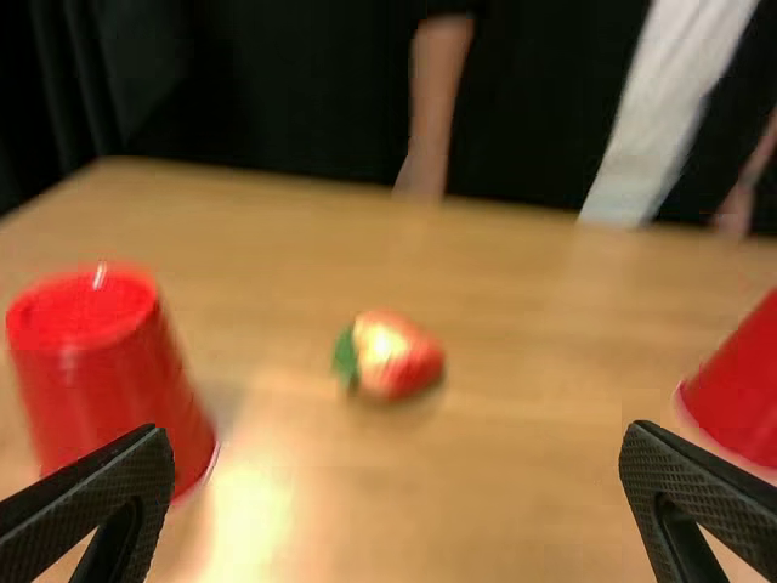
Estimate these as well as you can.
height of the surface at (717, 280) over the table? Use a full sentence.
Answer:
Relative to the table, the height of the surface at (717, 280) is 0 mm.
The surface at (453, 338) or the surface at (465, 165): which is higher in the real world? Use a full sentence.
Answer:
Of the surface at (453, 338) and the surface at (465, 165), the surface at (465, 165) is higher.
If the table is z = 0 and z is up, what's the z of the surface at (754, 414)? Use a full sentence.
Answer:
Measured up from the table, the surface at (754, 414) is at 38 mm.
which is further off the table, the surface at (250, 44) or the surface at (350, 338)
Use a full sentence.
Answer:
Of the surface at (250, 44) and the surface at (350, 338), the surface at (250, 44) is higher.
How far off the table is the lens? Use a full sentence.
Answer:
The lens's height over the table is 254 mm.
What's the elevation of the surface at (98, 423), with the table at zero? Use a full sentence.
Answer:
The surface at (98, 423) is 70 mm above the table.
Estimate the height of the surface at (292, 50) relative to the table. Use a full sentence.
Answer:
Relative to the table, the height of the surface at (292, 50) is 153 mm.
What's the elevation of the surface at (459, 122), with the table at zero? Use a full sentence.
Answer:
Measured up from the table, the surface at (459, 122) is at 91 mm.
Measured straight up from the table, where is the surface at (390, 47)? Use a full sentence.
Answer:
The surface at (390, 47) is 170 mm above the table.
